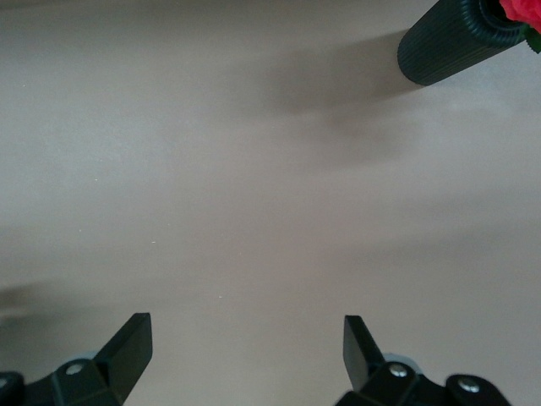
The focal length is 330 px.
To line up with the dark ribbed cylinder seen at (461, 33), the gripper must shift right.
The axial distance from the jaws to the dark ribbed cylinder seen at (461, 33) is 22.9 centimetres.
